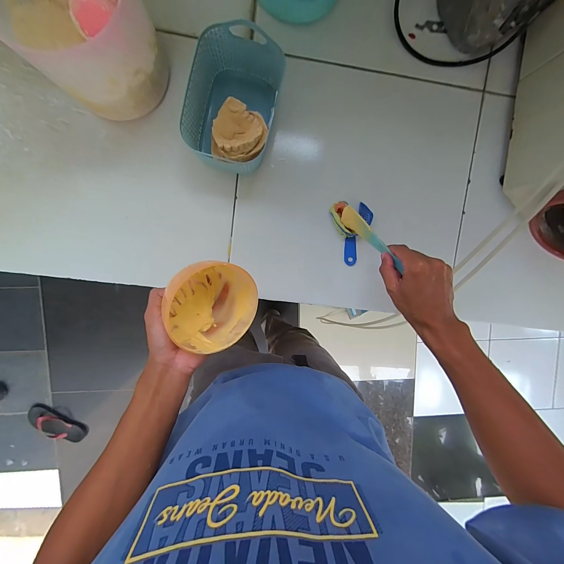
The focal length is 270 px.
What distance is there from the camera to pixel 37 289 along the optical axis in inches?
47.79

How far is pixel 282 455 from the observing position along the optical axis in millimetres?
260

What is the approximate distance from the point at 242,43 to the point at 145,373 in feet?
1.514

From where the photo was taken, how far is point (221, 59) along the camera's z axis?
0.402m

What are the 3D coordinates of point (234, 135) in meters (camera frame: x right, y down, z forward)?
(-0.071, -0.221, 0.407)

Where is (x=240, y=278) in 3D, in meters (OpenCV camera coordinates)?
(-0.057, -0.004, 0.367)

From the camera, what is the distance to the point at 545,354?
1.402 m

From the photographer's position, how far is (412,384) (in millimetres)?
1349

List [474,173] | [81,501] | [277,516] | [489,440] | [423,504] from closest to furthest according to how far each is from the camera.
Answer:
[277,516] → [423,504] → [81,501] → [489,440] → [474,173]

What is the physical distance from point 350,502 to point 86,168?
0.551m

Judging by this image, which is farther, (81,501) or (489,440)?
(489,440)

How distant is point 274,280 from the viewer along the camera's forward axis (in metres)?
0.472

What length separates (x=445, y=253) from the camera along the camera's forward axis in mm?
495

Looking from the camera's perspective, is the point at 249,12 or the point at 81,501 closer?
the point at 81,501

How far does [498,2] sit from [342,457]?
635 mm

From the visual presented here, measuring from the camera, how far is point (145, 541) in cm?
19.2

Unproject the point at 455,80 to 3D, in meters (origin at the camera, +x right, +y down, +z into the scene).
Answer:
(0.301, -0.349, 0.467)

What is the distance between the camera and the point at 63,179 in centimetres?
42.1

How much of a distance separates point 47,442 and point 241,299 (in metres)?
1.704

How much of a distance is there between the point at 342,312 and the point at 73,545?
113.2cm

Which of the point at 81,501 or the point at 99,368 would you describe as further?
the point at 99,368

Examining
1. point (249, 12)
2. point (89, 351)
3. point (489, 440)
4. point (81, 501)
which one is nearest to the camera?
point (81, 501)

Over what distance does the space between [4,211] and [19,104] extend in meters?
0.164
